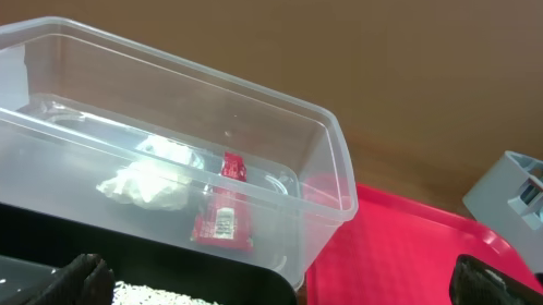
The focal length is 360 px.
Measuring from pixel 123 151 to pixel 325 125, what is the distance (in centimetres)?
22.3

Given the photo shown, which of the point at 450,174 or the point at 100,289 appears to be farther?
the point at 450,174

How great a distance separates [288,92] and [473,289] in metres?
0.541

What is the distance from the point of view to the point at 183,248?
25.0cm

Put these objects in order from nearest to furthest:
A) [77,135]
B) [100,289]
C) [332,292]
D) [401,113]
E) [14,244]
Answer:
[100,289]
[77,135]
[14,244]
[332,292]
[401,113]

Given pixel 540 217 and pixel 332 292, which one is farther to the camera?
pixel 540 217

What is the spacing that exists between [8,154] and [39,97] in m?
0.154

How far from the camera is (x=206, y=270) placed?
0.844ft

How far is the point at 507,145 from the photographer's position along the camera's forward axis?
67.3 cm

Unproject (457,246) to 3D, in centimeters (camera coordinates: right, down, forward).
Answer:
(23.7, 12.0, 44.3)

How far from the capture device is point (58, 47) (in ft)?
1.189

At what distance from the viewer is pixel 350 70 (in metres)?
0.588

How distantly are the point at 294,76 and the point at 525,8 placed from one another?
0.379m

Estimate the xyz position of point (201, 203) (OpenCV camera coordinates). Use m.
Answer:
(-0.049, 0.035, 0.248)

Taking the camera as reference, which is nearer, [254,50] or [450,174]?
[254,50]

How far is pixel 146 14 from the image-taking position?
1.760 ft

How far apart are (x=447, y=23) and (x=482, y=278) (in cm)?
57.4

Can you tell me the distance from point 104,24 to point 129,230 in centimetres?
39.9

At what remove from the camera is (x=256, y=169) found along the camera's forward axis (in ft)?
1.399

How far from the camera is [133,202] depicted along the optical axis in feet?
0.837

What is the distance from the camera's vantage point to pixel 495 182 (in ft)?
1.677

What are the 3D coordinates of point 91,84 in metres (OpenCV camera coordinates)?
(-0.196, -0.074, 0.388)

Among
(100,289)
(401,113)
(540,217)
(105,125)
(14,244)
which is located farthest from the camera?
(401,113)
